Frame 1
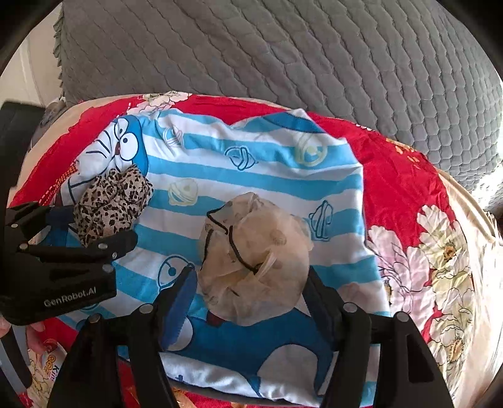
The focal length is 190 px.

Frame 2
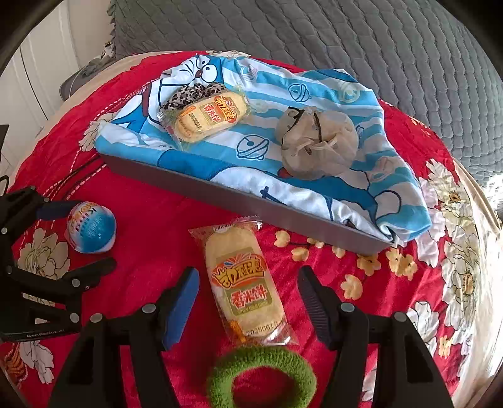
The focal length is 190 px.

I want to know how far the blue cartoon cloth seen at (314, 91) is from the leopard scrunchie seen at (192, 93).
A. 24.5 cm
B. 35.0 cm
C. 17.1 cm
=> C
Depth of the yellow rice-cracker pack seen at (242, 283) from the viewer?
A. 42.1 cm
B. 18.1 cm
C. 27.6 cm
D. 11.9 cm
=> D
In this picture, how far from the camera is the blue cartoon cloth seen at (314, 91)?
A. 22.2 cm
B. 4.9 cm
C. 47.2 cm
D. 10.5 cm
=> A
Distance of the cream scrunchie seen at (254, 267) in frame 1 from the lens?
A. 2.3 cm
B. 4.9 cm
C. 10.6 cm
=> C
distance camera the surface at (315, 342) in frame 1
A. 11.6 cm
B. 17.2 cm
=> A
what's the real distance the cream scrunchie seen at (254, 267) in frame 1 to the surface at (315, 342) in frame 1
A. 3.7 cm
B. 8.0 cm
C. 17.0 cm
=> B
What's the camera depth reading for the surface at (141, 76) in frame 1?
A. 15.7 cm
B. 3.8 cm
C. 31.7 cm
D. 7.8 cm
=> C
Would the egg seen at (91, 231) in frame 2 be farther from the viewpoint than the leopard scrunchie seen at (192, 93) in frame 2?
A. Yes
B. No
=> B
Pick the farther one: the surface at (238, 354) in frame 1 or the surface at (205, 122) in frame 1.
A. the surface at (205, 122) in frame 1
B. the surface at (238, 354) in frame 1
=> A
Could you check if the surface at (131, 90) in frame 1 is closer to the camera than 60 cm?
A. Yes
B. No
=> A
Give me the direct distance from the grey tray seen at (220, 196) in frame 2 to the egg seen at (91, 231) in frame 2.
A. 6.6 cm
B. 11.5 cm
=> B
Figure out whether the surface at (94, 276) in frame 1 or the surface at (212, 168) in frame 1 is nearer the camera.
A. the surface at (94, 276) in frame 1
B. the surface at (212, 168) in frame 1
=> A
